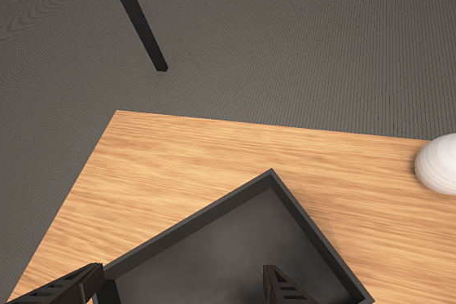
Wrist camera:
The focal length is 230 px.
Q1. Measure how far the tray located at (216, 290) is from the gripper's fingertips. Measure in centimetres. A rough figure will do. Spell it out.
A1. fourteen centimetres

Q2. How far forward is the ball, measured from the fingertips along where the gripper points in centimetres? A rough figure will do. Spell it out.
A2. eleven centimetres

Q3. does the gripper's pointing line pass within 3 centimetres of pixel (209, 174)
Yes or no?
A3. yes

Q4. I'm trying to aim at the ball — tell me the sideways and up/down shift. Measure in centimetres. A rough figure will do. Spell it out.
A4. right twenty-three centimetres, then up four centimetres

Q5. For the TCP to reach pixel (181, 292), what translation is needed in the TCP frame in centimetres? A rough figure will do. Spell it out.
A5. left three centimetres, then down ten centimetres, then forward eleven centimetres

